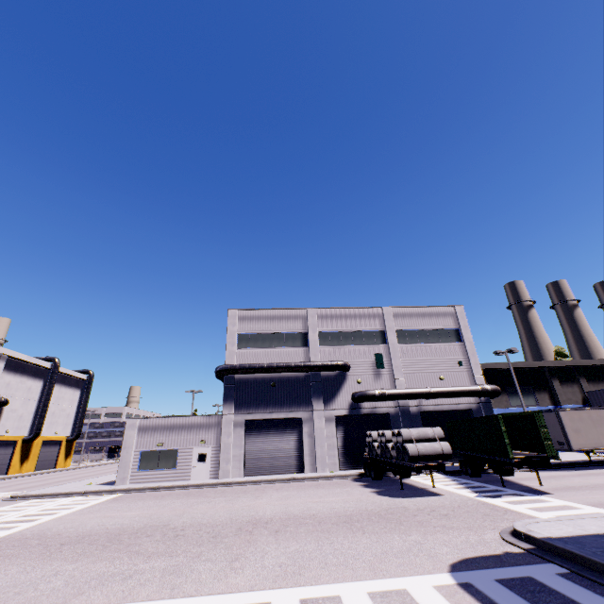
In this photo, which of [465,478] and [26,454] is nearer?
[465,478]

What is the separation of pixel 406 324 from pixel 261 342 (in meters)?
15.0

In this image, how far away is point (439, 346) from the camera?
30.8 m

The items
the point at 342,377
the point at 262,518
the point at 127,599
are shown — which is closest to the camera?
the point at 127,599

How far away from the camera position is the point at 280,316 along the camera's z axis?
3088 cm

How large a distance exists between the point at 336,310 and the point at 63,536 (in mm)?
25070

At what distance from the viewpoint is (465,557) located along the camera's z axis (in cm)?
770

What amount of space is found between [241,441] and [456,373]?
70.1ft

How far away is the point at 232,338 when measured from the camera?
96.3 ft

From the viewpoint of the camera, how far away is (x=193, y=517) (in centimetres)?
1335

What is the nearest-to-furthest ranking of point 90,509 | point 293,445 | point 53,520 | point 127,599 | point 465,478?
point 127,599
point 53,520
point 90,509
point 465,478
point 293,445

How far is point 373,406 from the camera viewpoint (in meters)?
27.9

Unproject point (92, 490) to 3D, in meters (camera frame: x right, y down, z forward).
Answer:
(-15.07, 13.51, 21.67)

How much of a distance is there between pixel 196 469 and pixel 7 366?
121ft

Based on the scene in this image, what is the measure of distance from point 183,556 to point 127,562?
4.97 feet

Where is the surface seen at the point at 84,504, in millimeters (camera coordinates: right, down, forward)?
(-12954, 12055, 17984)

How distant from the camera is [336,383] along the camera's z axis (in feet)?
93.5

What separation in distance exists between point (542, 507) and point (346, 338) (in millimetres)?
19727

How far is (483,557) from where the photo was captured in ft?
25.1

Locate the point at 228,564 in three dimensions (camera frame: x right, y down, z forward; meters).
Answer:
(-1.94, 6.98, 8.02)

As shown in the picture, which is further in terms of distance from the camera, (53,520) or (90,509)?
(90,509)

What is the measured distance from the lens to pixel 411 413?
91.4 feet

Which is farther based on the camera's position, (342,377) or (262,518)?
(342,377)
